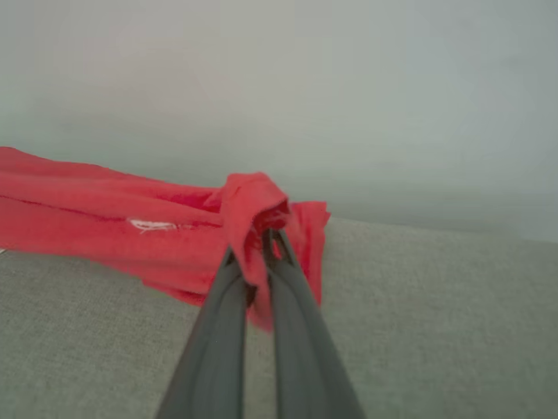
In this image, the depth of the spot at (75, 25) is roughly 25.6 cm.
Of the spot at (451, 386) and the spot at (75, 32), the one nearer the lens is the spot at (451, 386).
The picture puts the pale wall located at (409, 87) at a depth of 27.8 cm.
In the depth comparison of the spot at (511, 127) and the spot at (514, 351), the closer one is the spot at (514, 351).
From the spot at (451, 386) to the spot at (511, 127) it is 26.8 cm.
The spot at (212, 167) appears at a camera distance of 38.4 cm.
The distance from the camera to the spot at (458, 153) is 32.9 cm.
